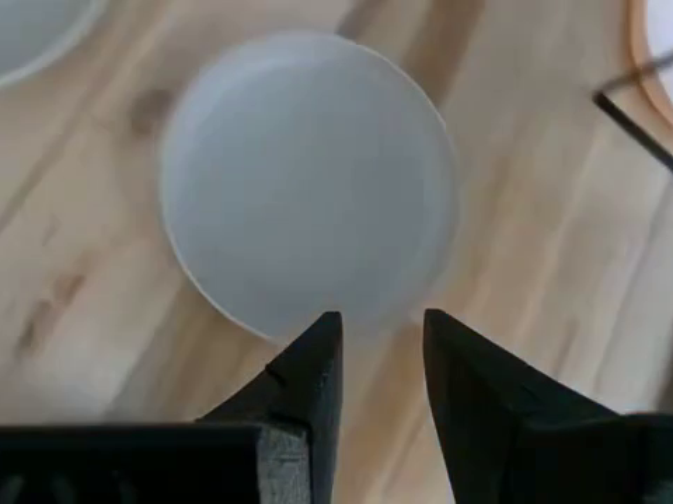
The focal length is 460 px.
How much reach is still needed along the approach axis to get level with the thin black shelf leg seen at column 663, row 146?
approximately 31.5 cm

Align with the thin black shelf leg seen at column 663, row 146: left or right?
right

